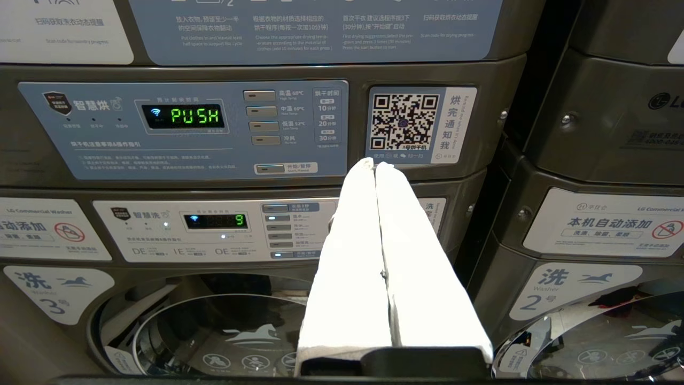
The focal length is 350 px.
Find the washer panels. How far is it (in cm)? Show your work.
Location: (182, 126)
Endpoints: (46, 132), (347, 130)
Span in pixels = √((347 − 46)² + (132 − 130)²) = 301 px
Actual span ≈ 28.9 cm
Distance = focal length × actual span ÷ span in pixels = 350 × 28.9 ÷ 301 = 33.6 cm
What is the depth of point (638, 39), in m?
0.301
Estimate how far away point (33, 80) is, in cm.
30.1
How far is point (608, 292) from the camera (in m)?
0.522
